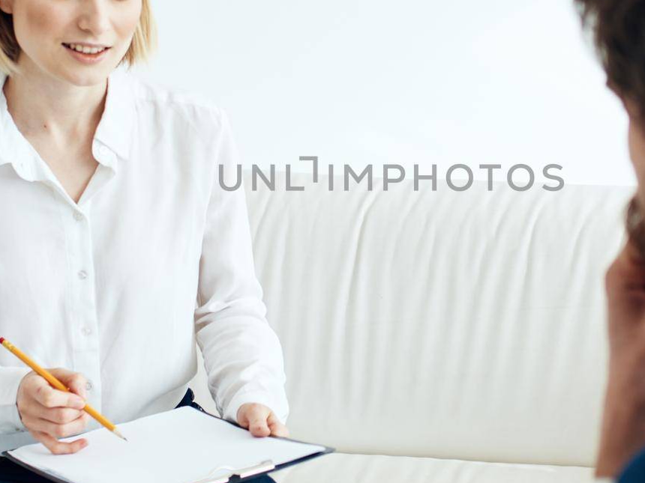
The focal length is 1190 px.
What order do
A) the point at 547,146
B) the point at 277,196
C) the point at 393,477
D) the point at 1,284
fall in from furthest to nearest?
1. the point at 547,146
2. the point at 277,196
3. the point at 393,477
4. the point at 1,284

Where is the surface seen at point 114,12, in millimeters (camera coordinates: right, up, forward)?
(-261, 288, 1495)

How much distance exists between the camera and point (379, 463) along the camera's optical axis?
76.4 inches

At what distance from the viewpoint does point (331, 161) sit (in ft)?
9.47

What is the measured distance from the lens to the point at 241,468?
52.8 inches

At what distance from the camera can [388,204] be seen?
2.14 meters

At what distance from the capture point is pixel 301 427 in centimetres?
205

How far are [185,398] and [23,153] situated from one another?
1.33 feet

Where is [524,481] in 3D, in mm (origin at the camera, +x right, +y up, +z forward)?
(311, -369, 1840)

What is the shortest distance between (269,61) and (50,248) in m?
1.44

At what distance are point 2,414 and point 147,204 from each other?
0.33m

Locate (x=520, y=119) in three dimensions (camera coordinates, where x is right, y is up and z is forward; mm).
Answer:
(469, 289, 2783)

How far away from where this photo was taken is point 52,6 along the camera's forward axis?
57.7 inches

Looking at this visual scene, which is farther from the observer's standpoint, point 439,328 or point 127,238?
point 439,328

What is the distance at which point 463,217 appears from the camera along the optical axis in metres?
2.09

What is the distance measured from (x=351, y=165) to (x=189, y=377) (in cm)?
123

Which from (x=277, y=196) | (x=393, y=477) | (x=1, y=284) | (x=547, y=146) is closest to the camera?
(x=1, y=284)

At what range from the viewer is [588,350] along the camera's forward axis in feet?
6.39

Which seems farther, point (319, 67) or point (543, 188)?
point (319, 67)

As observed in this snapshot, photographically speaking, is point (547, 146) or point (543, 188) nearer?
point (543, 188)

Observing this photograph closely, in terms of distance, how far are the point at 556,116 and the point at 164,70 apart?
97 centimetres

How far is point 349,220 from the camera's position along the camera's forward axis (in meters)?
2.13

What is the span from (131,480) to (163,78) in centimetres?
179
